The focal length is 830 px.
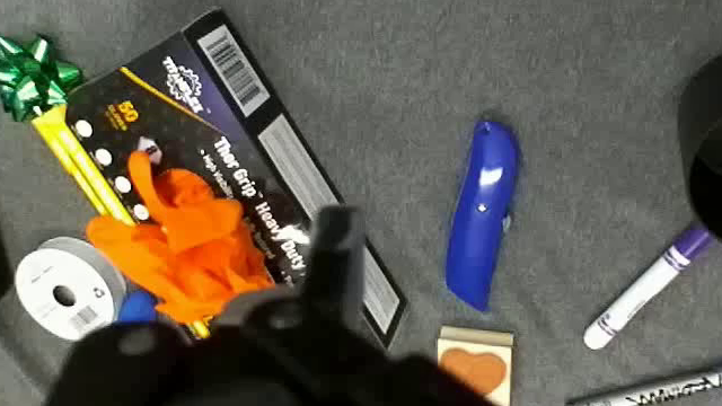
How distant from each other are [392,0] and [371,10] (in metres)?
0.01

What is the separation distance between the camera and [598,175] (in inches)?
20.19

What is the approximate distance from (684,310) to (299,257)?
0.838ft

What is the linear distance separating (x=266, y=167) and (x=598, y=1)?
0.22 metres

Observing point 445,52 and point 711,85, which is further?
point 445,52

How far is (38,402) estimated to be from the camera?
0.77m

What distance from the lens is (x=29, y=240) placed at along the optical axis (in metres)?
0.69

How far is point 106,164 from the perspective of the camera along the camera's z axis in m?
0.55

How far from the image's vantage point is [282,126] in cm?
54.2

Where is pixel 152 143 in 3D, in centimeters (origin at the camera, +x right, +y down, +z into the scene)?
(-12.9, -3.8, 53.0)

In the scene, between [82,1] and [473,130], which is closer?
[473,130]

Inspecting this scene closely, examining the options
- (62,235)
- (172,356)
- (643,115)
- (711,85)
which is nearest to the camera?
(172,356)

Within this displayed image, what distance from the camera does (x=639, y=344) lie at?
558 mm

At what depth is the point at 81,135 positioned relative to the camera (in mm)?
543

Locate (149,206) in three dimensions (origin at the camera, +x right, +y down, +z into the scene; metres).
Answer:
(-0.132, 0.002, 0.539)

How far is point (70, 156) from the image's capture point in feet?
1.82

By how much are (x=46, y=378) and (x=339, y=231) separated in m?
0.68

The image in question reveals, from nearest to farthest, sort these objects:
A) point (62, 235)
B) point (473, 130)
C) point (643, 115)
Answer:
point (643, 115)
point (473, 130)
point (62, 235)

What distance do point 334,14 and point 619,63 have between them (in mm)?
180

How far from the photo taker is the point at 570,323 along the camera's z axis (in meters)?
0.57

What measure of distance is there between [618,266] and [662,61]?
0.466 ft

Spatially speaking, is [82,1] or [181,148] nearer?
[181,148]

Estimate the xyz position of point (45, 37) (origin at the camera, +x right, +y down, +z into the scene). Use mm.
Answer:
(-218, -116, 593)
